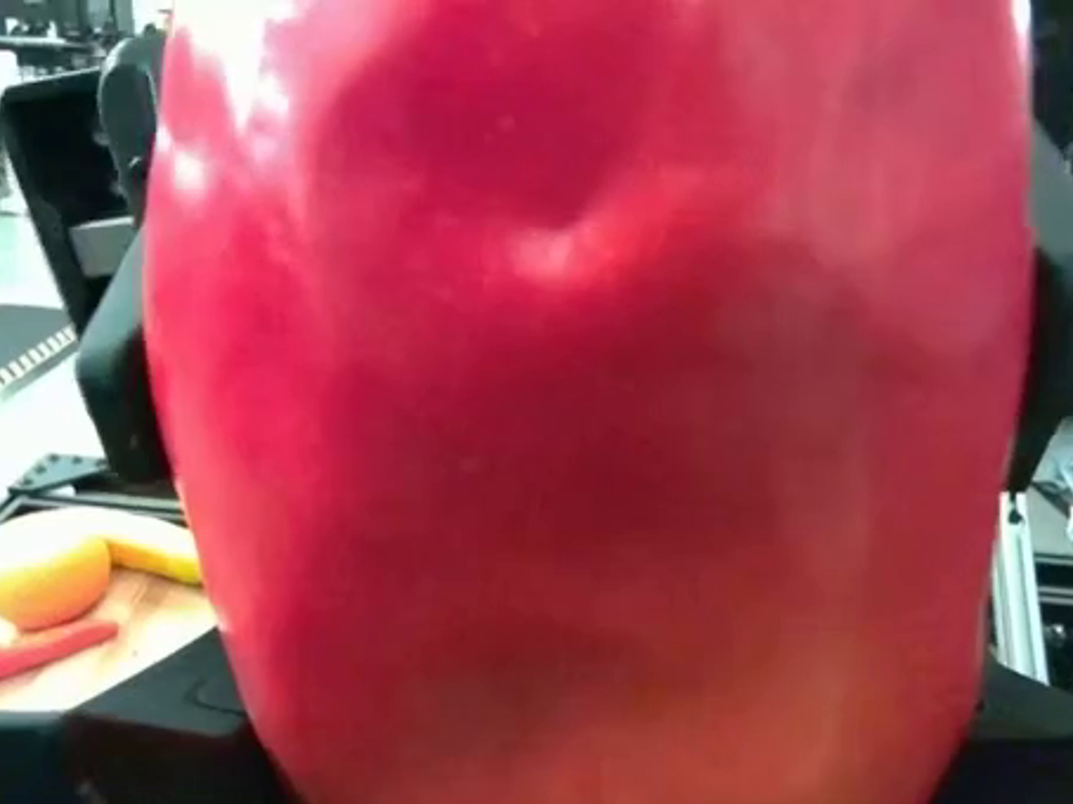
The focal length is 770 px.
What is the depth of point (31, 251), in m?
3.808
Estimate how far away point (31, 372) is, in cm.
267.7
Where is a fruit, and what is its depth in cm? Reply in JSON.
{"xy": [599, 426], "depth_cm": 4.7}
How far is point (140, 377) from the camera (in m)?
0.062
